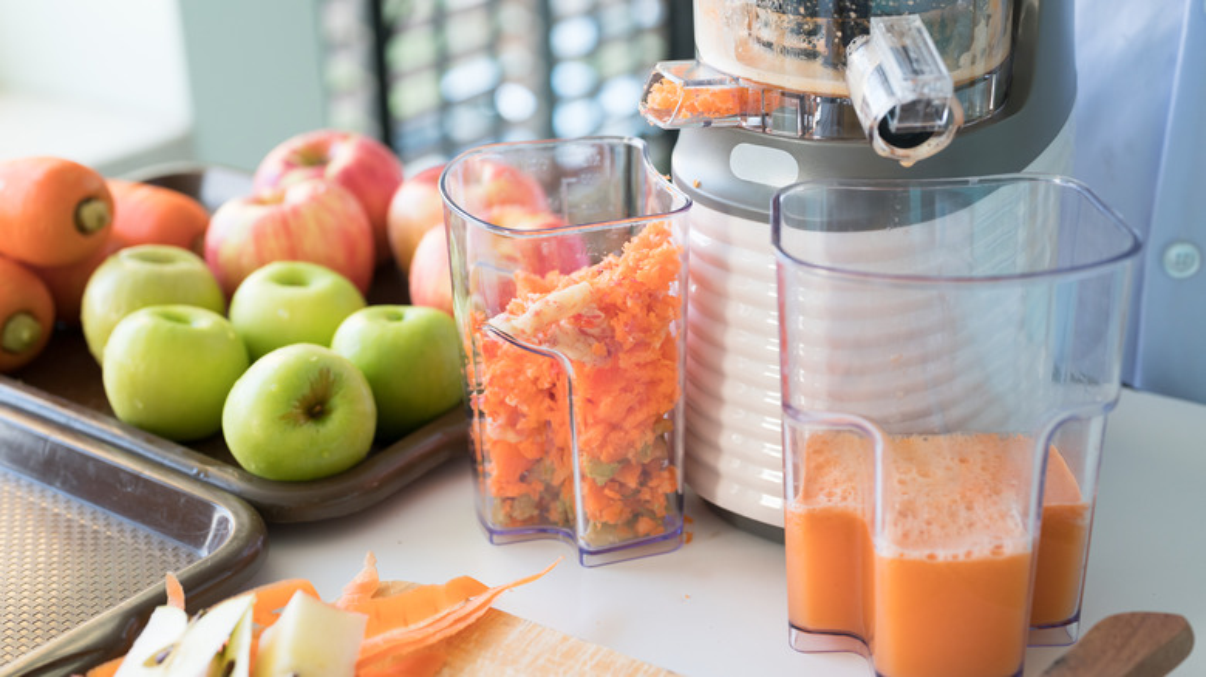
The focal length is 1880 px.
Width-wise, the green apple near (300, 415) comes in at 6.4 centimeters.
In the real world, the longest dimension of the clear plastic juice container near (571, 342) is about 16.9 centimeters.
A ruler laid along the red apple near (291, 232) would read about 8.6 centimeters.
